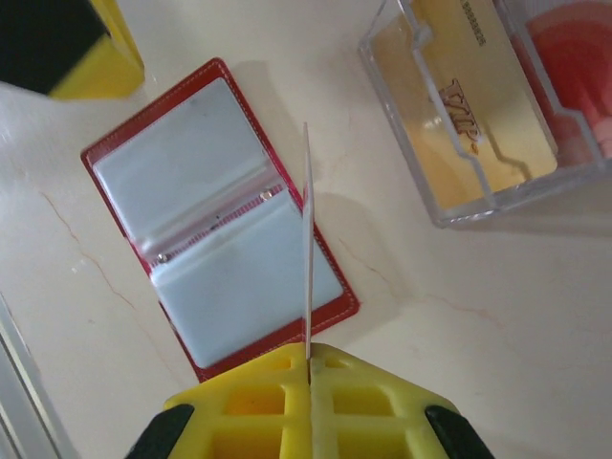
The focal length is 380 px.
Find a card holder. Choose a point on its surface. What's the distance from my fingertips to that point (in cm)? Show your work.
Where the fingertips would meet: pixel (309, 363), depth ≈ 9.4 cm
Card holder: pixel (201, 195), depth ≈ 20.5 cm
Ahead = object depth - fingertip depth = 20.5 - 9.4 = 11.1 cm
Right of the fingertips ≈ -5.8 cm
Down from the fingertips ≈ -5.2 cm
Total distance = sqrt(ahead^2 + right^2 + down^2) = sqrt(11.1^2 + (-5.8)^2 + (-5.2)^2) = 13.6 cm
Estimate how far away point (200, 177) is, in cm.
20.5
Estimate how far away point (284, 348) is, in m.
0.09
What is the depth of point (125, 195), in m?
0.21
